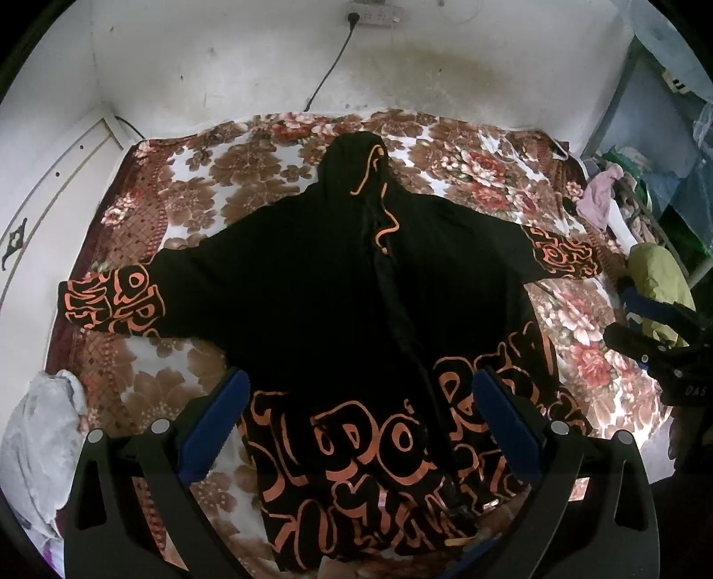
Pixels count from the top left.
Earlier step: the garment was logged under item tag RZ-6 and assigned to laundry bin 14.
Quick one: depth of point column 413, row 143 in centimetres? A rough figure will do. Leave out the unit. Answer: 79
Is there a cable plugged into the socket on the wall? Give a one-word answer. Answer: Yes
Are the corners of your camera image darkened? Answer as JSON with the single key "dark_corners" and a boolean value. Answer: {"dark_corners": true}
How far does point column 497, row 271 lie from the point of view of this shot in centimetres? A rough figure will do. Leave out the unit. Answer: 54
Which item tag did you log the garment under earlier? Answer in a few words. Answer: Item tag RZ-6
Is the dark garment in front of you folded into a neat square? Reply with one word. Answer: No
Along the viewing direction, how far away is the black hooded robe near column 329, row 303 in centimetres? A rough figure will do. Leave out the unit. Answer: 46
